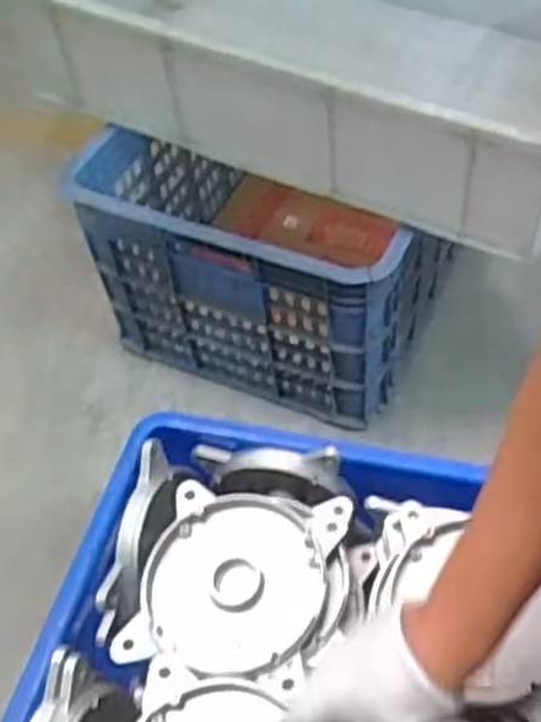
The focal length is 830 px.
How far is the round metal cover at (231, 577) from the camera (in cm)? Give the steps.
Edges: (111, 659), (352, 501)
Real size ~ 23.1 cm
Size in the image = sqrt((352 - 111)**2 + (659 - 501)**2) = 288 px
Depth = focal length * real size / size in the image = 830 * 23.1 / 288 = 66.6 cm
